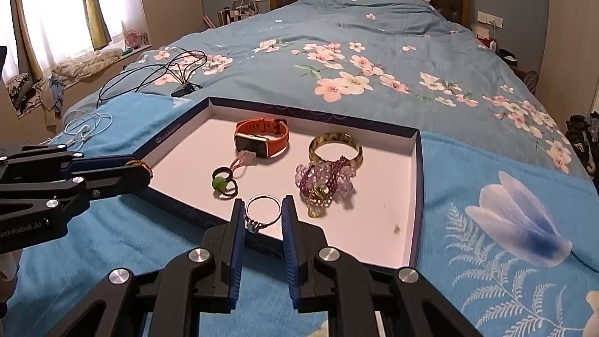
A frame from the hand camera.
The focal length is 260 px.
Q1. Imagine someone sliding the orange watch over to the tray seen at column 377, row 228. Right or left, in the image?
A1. right

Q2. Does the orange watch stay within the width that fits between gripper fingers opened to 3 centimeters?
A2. no

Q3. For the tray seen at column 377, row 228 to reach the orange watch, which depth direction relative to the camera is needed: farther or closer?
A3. farther

